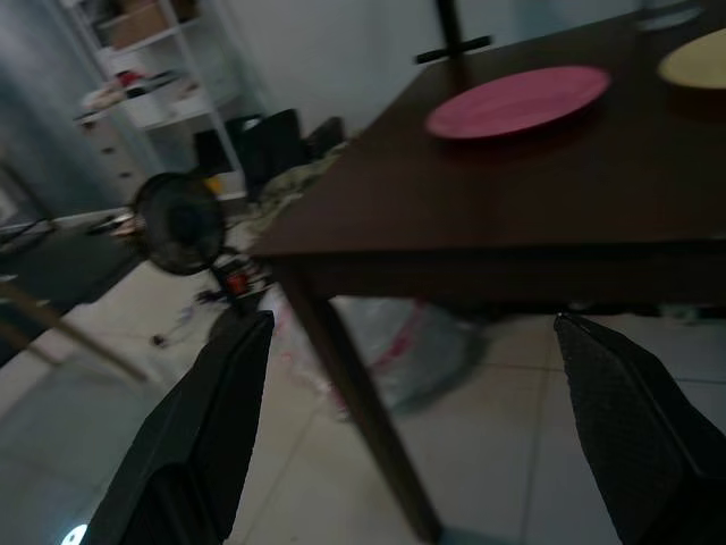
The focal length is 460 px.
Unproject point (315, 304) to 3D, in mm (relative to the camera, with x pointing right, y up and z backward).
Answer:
(-50, -39, -500)

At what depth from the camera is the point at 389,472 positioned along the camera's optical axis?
2.312 feet

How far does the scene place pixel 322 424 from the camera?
113.2 centimetres

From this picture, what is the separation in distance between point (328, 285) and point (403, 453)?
378 mm

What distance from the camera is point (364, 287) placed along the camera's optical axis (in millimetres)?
435

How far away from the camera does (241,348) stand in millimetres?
84

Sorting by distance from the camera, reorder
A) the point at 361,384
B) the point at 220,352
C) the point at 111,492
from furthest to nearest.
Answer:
the point at 361,384 > the point at 220,352 > the point at 111,492

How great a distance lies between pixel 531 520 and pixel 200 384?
35.31 inches

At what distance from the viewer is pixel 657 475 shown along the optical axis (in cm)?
6.8

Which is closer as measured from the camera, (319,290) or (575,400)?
(575,400)

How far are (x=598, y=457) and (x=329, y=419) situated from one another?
1.11 meters

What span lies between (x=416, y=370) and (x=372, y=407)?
0.46 metres

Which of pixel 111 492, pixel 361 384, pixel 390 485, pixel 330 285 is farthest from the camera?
pixel 390 485

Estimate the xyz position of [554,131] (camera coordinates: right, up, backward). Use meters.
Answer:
(0.190, 0.136, -0.457)

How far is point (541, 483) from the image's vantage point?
33.21 inches

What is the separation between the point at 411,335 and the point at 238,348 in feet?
3.29

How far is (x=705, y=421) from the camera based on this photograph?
2.79 inches

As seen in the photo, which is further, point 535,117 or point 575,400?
point 535,117

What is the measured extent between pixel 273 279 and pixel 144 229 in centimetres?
99.7

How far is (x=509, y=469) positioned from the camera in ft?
2.90

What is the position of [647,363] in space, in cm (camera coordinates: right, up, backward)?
(5.0, -1.7, -8.1)

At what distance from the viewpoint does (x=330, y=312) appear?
0.52 meters

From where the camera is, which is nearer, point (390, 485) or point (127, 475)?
point (127, 475)
